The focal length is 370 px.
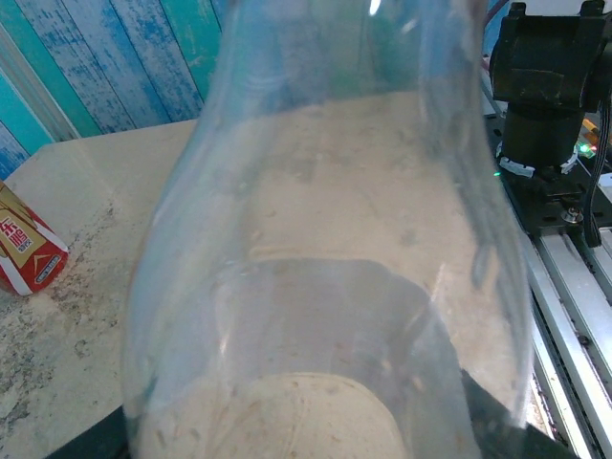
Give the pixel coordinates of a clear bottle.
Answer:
[325,288]

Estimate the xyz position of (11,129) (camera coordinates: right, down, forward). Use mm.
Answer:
(-534, -181, 666)

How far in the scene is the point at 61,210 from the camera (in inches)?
20.20

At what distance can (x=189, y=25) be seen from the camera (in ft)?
1.973

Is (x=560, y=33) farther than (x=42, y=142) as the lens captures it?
No

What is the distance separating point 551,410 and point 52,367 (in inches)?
14.96

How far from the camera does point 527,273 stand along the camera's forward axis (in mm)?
298

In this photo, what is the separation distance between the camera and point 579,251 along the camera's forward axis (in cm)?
29.8

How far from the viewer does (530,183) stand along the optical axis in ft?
1.147

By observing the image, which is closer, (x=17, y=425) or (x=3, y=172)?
(x=17, y=425)

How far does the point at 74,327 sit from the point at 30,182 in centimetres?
38.4

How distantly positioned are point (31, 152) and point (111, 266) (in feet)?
1.534

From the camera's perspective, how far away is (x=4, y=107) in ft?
2.152

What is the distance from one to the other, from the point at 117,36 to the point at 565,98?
0.664m

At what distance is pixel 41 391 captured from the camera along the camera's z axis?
0.303m

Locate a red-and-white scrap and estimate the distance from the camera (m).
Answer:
(29, 252), 0.377 m

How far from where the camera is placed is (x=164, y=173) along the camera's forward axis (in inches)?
20.76

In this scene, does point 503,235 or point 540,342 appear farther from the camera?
point 503,235

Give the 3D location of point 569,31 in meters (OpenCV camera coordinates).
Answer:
(0.183, -0.139, 0.259)
